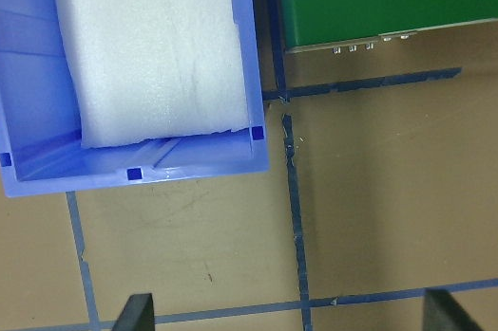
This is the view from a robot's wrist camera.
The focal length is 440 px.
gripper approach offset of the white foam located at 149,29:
25.4 centimeters.
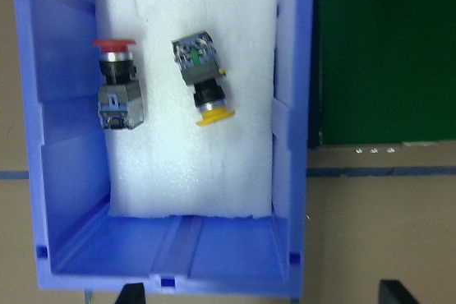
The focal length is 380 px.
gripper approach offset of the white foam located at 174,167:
18.8 centimeters.
